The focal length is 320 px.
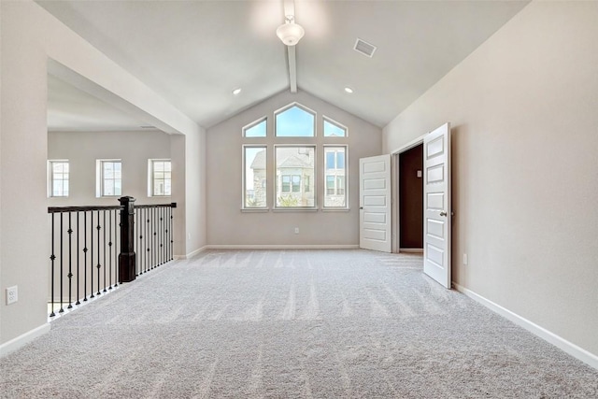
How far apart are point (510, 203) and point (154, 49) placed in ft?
12.7

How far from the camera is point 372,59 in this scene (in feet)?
13.9

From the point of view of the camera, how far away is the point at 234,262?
209 inches

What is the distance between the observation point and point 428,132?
4.46m

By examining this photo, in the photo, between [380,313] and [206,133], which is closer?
[380,313]

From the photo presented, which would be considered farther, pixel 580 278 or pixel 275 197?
pixel 275 197

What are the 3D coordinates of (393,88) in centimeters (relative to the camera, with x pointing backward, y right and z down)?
(-481, 142, -166)

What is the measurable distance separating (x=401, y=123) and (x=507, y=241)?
10.7ft

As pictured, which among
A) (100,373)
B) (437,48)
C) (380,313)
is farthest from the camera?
(437,48)

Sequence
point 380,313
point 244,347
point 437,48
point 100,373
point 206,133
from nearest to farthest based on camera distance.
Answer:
point 100,373 → point 244,347 → point 380,313 → point 437,48 → point 206,133

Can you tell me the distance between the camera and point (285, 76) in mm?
5848

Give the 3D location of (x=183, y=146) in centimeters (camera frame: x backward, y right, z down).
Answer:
(-559, -200, -92)

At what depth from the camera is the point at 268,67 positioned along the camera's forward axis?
5176mm

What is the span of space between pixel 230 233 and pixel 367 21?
4.70m

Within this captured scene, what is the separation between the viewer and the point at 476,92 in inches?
129

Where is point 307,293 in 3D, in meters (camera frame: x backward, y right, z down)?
(-3.51, 0.10, 1.03)

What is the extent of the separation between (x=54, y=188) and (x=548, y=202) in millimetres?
8820

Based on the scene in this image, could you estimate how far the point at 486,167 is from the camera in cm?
313

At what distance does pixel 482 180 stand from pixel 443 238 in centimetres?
90

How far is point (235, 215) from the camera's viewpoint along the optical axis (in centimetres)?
672

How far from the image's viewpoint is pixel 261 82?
5645mm

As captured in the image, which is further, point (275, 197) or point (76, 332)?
point (275, 197)

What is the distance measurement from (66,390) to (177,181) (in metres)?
4.13
